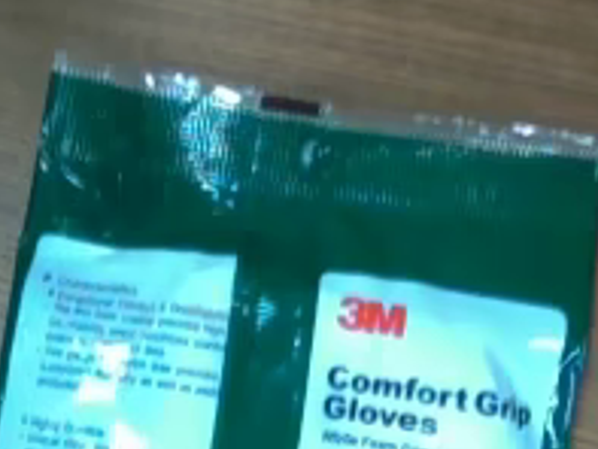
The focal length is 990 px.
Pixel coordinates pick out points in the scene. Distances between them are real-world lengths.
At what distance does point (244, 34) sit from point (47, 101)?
0.179 feet

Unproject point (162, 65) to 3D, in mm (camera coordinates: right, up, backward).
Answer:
(-36, 42, -258)

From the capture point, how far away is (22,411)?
229 mm

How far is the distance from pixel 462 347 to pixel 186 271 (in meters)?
0.068

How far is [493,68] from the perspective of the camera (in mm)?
263

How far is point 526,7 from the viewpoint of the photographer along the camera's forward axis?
267 mm

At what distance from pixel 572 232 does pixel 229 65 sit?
0.097m

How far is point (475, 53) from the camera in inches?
10.37

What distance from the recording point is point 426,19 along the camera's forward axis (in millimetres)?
264

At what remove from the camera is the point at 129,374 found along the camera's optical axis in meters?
0.229

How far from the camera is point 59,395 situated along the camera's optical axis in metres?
0.228

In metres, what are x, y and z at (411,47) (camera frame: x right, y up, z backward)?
(0.029, 0.046, -0.263)

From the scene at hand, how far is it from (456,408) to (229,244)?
0.066 m

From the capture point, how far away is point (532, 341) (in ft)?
0.784

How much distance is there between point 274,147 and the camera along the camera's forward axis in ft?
0.826

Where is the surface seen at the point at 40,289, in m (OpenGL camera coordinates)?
(-0.064, -0.016, -0.239)
